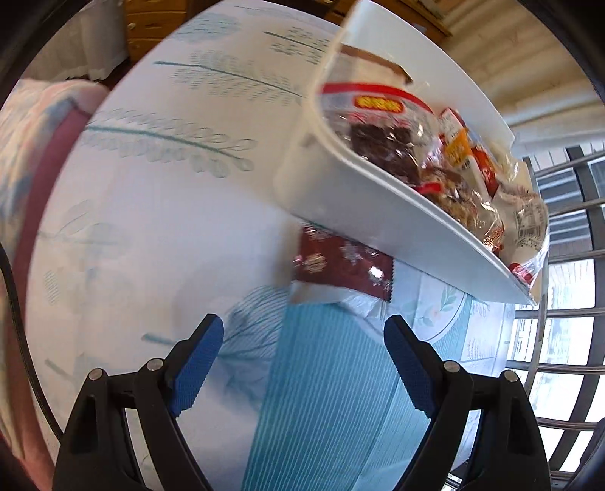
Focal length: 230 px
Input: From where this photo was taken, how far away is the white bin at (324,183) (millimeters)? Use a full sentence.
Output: Along the camera's viewing axis, the white bin at (324,183) is 95 millimeters out.
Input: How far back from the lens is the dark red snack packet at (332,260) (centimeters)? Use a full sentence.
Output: The dark red snack packet at (332,260) is at a depth of 14.8 centimeters.
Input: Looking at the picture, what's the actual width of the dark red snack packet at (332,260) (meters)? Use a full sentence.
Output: The dark red snack packet at (332,260) has a width of 0.033 meters.
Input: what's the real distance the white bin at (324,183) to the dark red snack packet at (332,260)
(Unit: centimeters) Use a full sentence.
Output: Taking depth into account, the white bin at (324,183) and the dark red snack packet at (332,260) are 6.3 centimeters apart.
